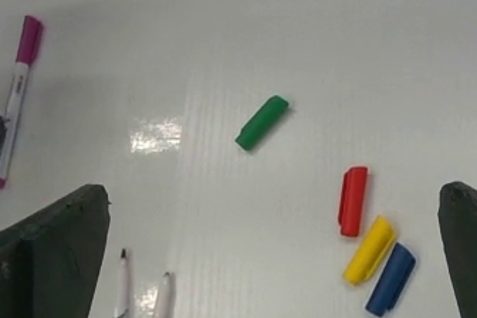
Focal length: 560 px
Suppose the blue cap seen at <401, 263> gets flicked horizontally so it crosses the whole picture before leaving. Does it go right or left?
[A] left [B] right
A

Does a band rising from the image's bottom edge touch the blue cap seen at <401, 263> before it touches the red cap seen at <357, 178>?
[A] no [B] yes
B

